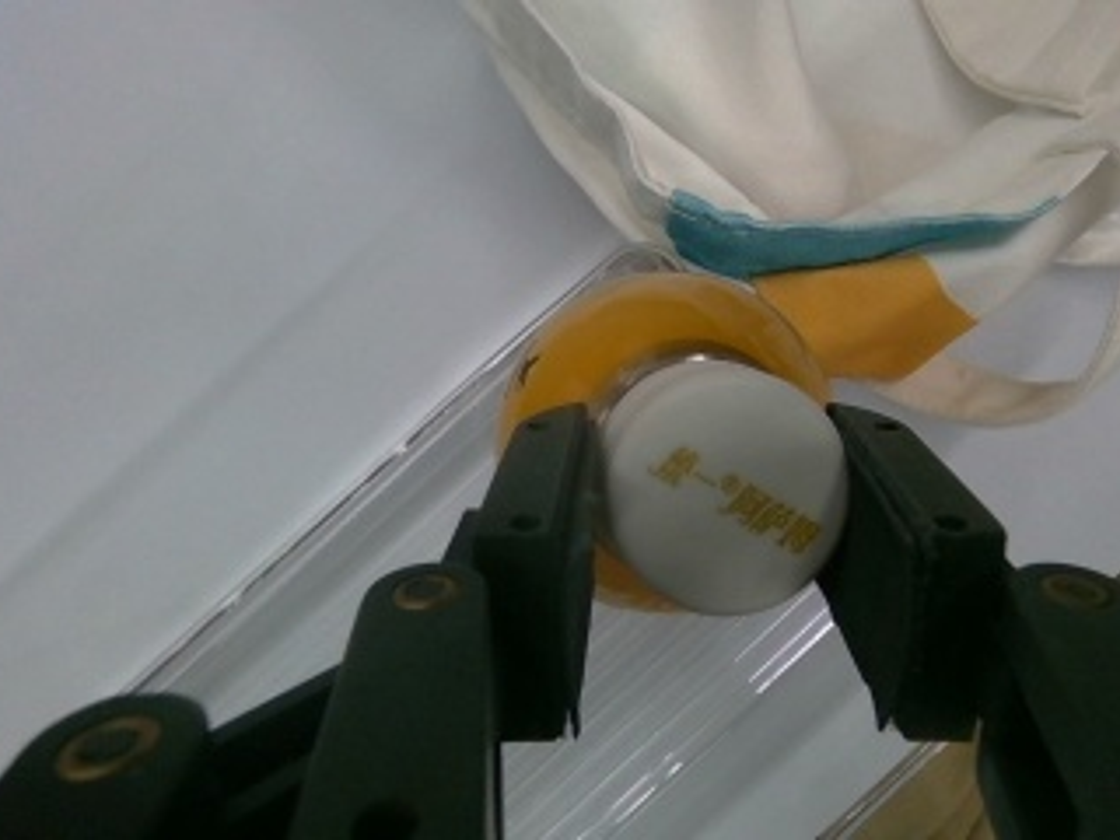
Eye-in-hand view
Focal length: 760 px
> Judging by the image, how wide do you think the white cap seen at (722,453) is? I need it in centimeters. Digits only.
2.9
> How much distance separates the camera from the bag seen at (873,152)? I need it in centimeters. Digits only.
25.8
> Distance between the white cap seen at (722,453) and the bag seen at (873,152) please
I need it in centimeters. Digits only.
20.6
